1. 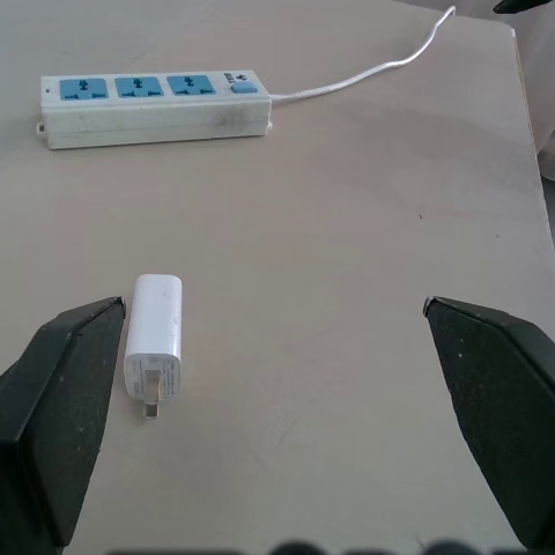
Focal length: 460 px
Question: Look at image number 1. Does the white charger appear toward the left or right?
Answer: left

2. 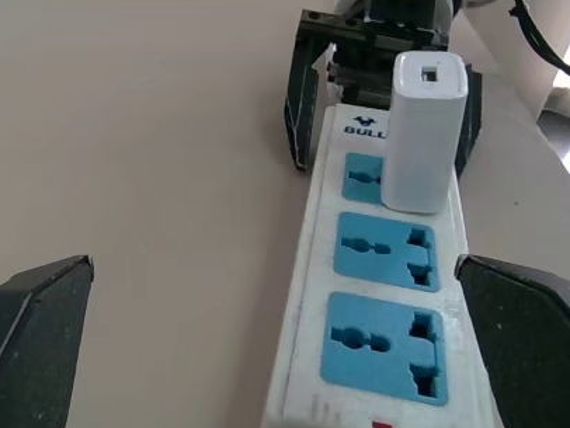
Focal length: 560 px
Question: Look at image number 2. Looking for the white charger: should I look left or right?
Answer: right

